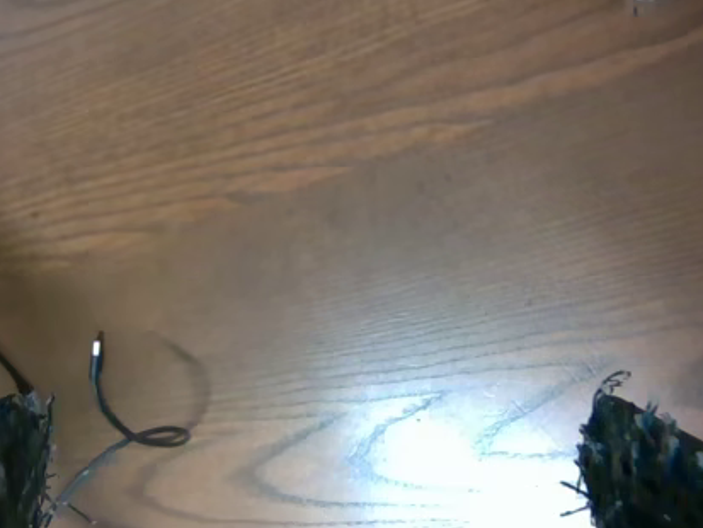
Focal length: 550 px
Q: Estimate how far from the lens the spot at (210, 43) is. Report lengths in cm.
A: ~43.4 cm
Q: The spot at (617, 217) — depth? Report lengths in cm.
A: ~38.6 cm
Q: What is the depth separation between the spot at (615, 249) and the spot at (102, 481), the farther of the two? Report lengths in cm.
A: ~10.6 cm
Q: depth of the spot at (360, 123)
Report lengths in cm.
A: ~41.5 cm
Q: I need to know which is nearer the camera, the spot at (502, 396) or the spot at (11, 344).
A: the spot at (502, 396)
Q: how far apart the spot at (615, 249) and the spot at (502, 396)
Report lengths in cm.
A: ~12.8 cm
